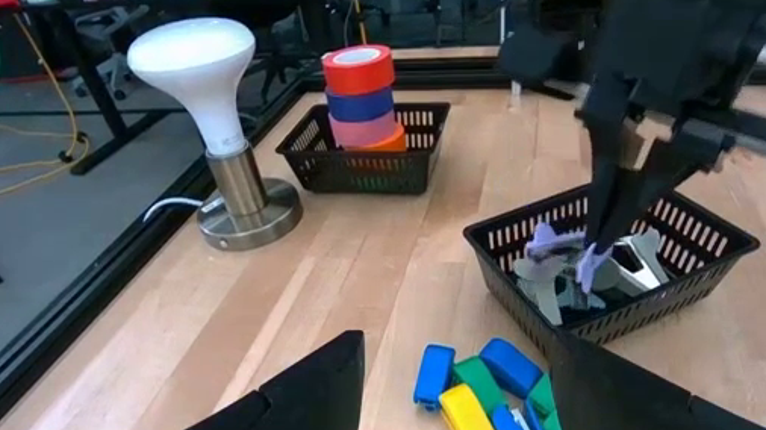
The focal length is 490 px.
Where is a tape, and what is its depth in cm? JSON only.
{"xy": [356, 65], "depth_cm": 42.8}
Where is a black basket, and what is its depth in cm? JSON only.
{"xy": [333, 170], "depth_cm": 48.4}
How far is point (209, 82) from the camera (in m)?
0.374
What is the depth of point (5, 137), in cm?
331.8
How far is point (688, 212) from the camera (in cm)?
34.8
